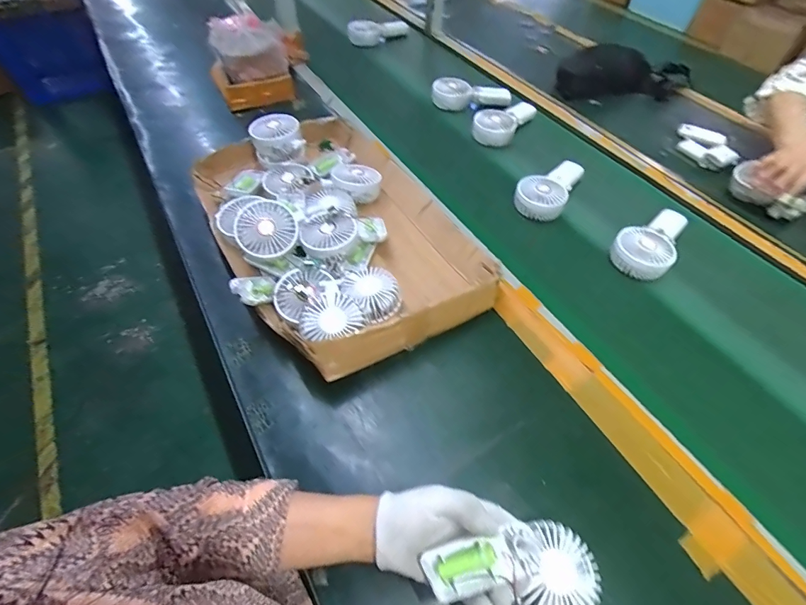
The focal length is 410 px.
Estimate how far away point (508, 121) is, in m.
0.882
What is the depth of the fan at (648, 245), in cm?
68.1
